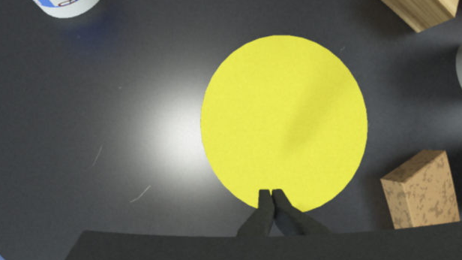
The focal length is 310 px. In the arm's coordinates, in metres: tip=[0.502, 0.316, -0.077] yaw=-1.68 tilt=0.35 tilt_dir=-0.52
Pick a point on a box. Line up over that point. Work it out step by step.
Box: pixel (421, 191)
Spot straight below the gripper: (261, 193)
Offset right in the picture: about 0.095 m
Offset up in the picture: about -0.001 m
Picture right, in the arm's axes = (cos(yaw), sin(yaw)) = (cos(-1.68), sin(-1.68)) = (-0.109, -0.994)
Picture up, in the arm's axes = (-sin(yaw), cos(yaw)) = (0.994, -0.109)
Move = offset right * picture right + offset up * picture up = 0.095 * (-0.109, -0.994) + (-0.001) * (0.994, -0.109) = (-0.011, -0.094) m
Goal = tip + move = (0.502, 0.316) + (-0.011, -0.094) = (0.491, 0.222) m
Distance to move = sqrt((-0.011)^2 + (-0.094)^2) = 0.095 m
Lined up to begin with (within 0.02 m)? 0.095 >= 0.02, so no
